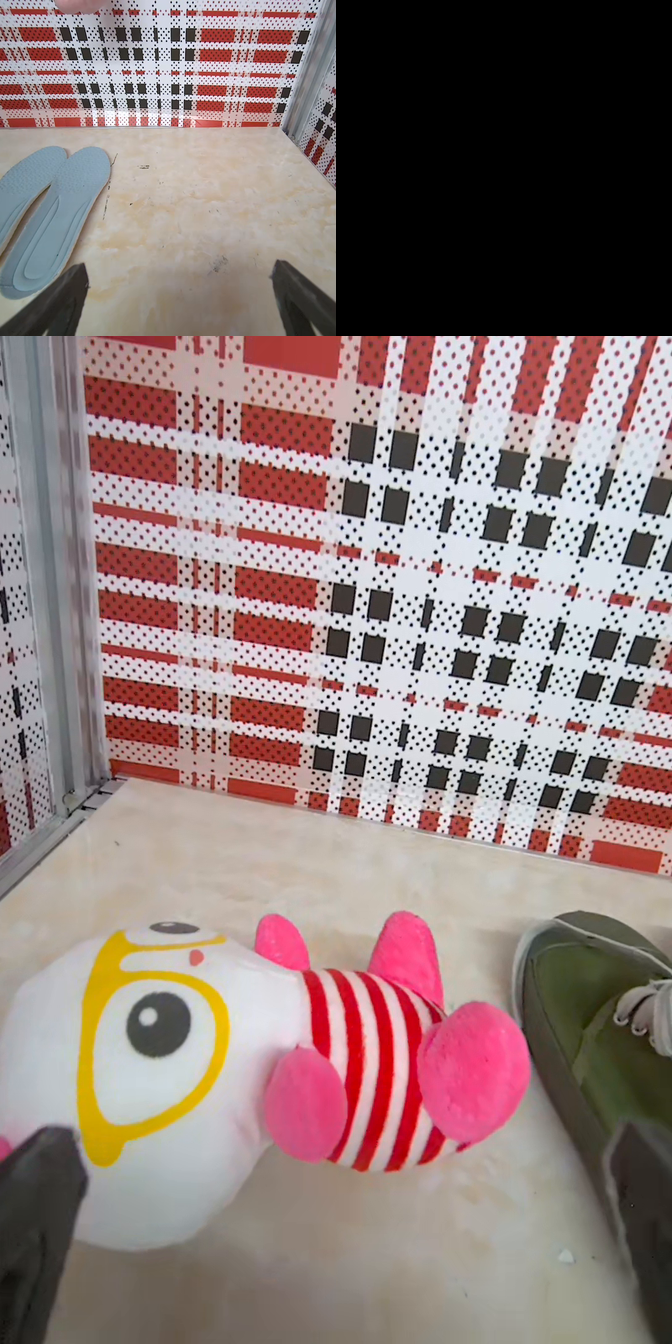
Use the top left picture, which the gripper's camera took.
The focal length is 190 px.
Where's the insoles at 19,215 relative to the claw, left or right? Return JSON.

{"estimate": "left"}

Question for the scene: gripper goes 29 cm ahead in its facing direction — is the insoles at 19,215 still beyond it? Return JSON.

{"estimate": false}

